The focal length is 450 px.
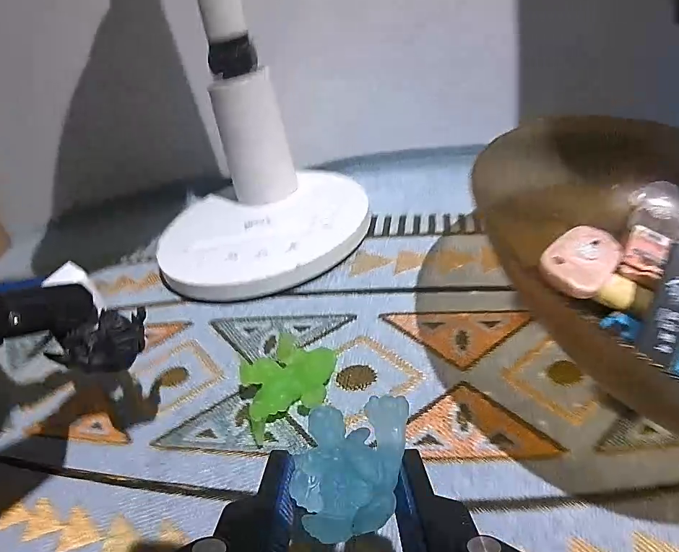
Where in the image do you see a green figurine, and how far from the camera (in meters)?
(287, 381), 0.189 meters

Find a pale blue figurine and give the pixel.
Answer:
(347, 480)

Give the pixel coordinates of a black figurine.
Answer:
[109,339]

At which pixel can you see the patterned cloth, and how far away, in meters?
(478, 336), 0.212 meters

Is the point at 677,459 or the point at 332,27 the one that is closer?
the point at 677,459

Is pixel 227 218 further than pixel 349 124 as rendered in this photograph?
No

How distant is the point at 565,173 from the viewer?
0.259m

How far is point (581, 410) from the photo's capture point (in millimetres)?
165

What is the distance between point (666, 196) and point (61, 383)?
397mm

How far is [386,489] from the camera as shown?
103 millimetres

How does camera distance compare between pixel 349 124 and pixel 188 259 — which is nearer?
pixel 188 259

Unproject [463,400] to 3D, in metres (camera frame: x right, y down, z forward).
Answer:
(0.054, 0.053, 0.182)

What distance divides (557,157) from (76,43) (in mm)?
420

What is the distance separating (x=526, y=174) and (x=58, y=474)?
12.16 inches

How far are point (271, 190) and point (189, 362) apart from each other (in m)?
0.150

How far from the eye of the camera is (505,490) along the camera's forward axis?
144 millimetres

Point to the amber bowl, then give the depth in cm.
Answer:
(550, 178), 25.6 cm

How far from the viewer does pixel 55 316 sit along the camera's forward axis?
0.480 ft

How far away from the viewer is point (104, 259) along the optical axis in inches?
13.90

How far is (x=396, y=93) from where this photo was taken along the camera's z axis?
0.345 metres

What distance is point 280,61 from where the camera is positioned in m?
0.338

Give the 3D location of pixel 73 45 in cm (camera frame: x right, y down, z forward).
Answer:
(-25.0, -23.4, 33.2)
